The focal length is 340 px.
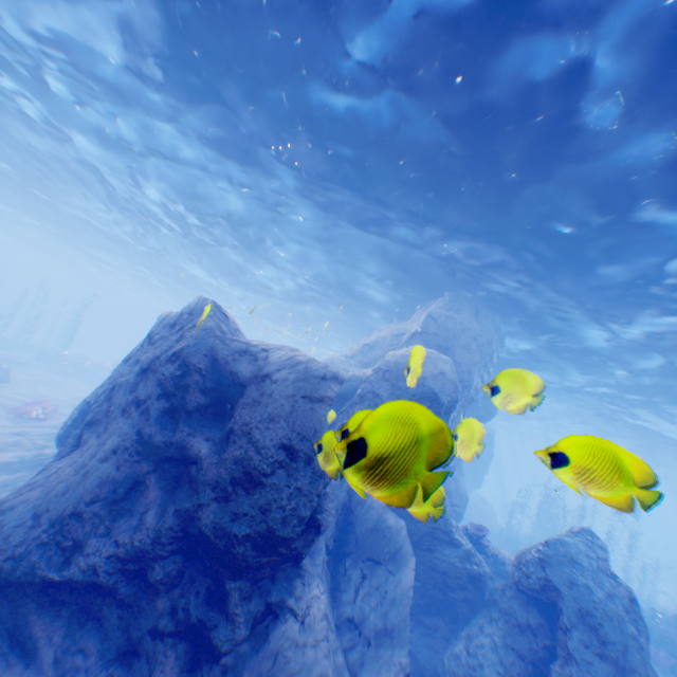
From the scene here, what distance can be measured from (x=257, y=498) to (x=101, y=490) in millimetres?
2836

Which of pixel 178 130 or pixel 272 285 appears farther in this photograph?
pixel 272 285

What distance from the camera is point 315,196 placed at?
496 inches

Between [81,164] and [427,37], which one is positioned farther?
[81,164]

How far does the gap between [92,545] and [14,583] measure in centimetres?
107

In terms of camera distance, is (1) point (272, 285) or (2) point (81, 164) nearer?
(2) point (81, 164)

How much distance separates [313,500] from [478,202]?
9.18 meters

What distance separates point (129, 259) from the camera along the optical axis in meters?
34.7

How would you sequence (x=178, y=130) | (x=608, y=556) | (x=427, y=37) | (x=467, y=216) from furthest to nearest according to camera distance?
(x=608, y=556) > (x=178, y=130) > (x=467, y=216) > (x=427, y=37)

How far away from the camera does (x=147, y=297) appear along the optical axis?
2295 inches

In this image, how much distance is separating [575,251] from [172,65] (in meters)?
12.8

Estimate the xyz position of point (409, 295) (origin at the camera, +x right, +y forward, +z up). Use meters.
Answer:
(3.79, 17.95, 2.27)

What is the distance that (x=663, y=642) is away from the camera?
13.9m

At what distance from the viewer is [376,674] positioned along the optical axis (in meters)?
6.45

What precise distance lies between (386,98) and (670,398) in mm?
21585

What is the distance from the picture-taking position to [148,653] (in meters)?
5.09

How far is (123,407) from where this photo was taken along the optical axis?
685 centimetres

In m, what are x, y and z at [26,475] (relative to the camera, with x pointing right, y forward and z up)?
(-9.43, 10.24, -4.14)

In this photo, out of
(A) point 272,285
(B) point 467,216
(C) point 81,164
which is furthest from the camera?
(A) point 272,285

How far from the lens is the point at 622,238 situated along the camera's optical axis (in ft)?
30.5

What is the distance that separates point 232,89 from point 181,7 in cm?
188

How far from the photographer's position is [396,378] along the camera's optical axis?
31.2 ft

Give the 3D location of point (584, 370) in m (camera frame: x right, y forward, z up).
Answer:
(13.79, 18.98, -1.81)
